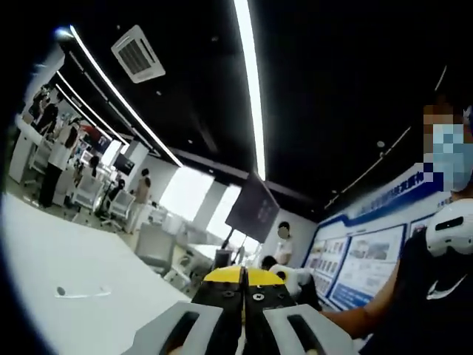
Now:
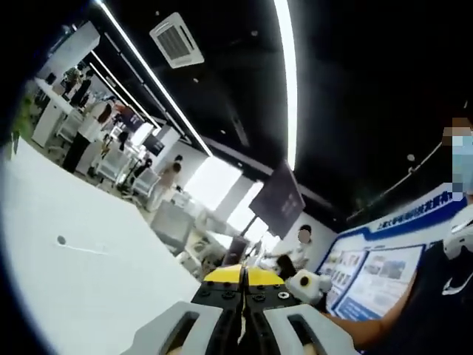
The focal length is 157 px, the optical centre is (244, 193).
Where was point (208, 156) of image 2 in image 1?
[178, 167]
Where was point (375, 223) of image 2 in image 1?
[352, 209]
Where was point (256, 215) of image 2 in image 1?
[234, 227]
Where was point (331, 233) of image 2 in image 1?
[311, 224]
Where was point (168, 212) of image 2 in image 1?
[149, 235]
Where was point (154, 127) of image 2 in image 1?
[122, 144]
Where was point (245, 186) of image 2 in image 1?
[219, 191]
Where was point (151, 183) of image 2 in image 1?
[127, 204]
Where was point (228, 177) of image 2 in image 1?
[200, 185]
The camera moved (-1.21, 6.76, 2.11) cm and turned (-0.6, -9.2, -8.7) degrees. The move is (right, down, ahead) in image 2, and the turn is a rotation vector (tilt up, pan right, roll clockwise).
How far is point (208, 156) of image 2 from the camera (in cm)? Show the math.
In image 1: (178, 167)
Lens distortion: too large to triangulate
Estimated depth ≈ 591.0 cm
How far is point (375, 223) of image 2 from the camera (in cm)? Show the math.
In image 1: (352, 209)
Lens distortion: too large to triangulate
Estimated depth ≈ 196.3 cm
